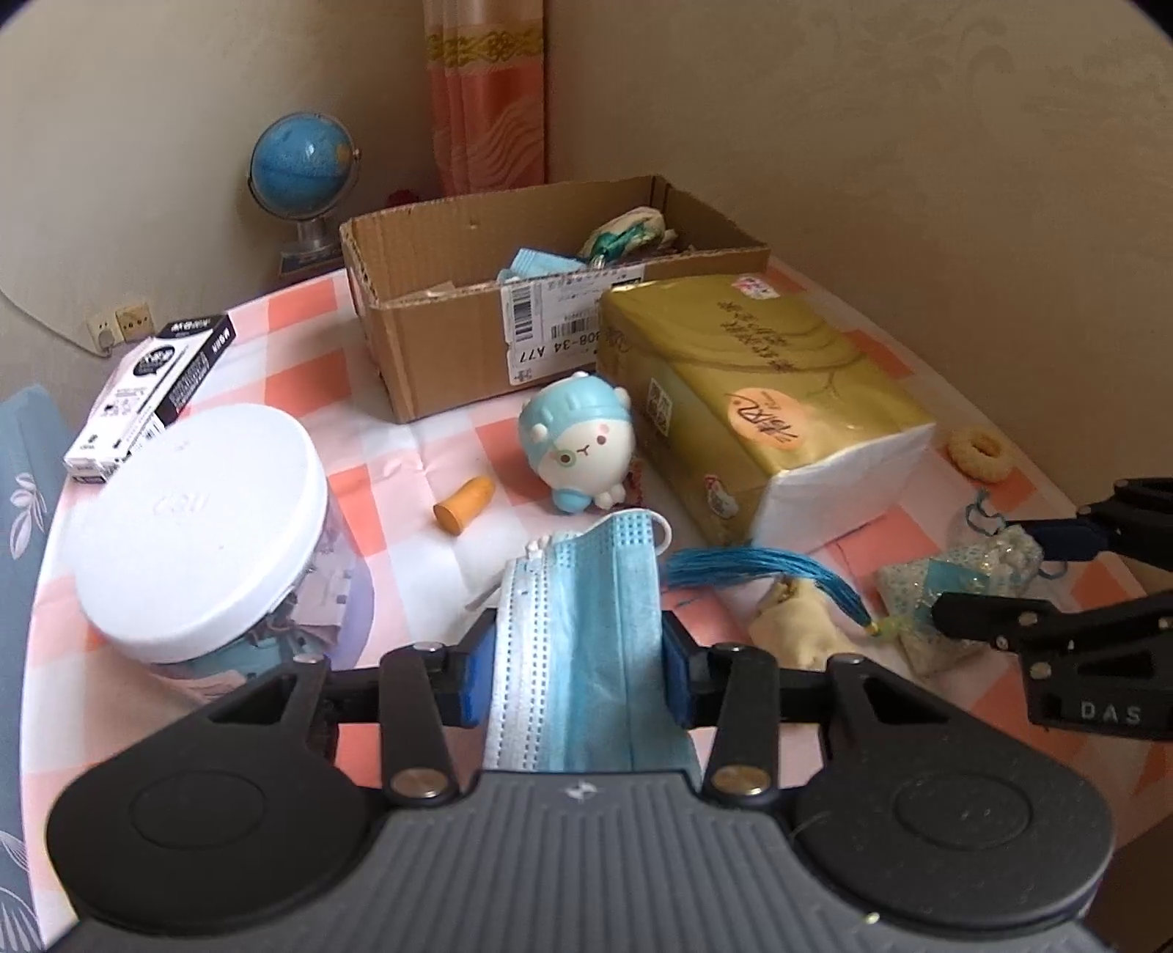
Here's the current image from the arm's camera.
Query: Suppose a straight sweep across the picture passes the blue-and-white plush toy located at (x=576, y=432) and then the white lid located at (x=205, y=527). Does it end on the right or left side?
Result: left
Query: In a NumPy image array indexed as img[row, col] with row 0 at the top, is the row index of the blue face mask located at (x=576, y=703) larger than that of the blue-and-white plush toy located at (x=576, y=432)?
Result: yes
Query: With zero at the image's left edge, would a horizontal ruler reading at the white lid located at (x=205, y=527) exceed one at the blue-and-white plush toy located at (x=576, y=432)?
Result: no
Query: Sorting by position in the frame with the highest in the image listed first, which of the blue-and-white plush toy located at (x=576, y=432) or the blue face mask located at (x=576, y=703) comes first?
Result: the blue-and-white plush toy
